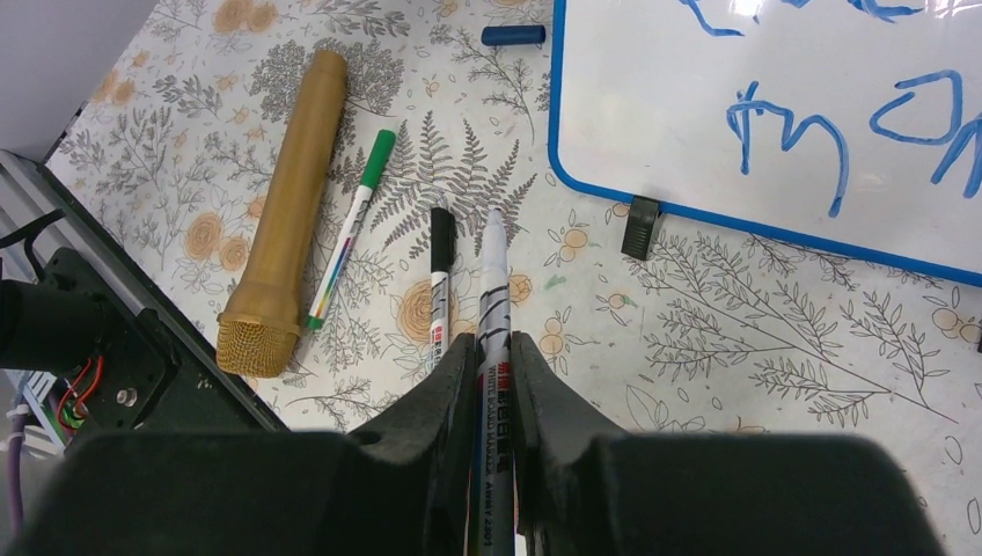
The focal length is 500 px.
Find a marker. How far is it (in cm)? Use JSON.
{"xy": [387, 138], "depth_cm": 34.1}
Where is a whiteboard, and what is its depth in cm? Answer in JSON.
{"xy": [778, 115], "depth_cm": 20.2}
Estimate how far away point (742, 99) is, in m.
0.20
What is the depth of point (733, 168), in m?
0.22
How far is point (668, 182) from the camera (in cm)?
24.1
